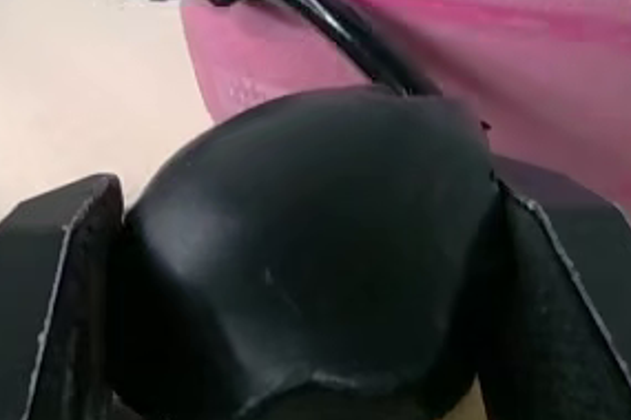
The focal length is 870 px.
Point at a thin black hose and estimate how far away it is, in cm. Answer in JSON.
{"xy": [330, 12], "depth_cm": 15.8}
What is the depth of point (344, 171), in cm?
8.1
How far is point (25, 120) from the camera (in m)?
0.416
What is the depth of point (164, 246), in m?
0.082
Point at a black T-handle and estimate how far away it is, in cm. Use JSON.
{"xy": [304, 259], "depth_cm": 7.5}
